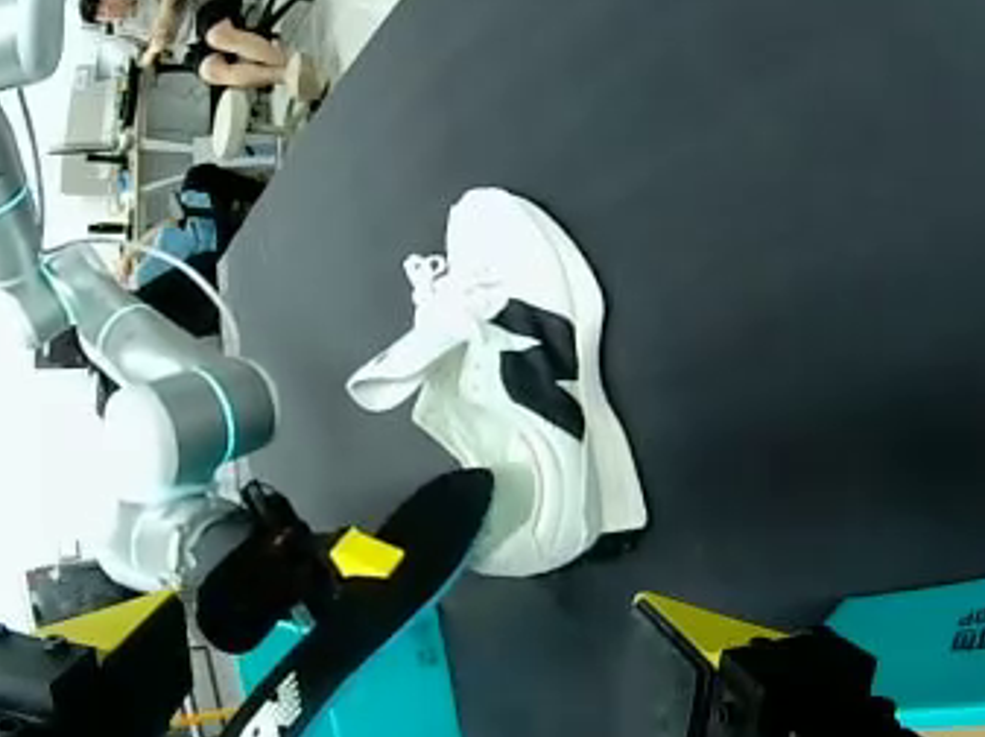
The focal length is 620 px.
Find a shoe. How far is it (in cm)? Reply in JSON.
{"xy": [495, 358], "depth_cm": 39.1}
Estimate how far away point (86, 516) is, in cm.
281.1
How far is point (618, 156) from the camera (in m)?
0.40
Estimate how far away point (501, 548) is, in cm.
36.2
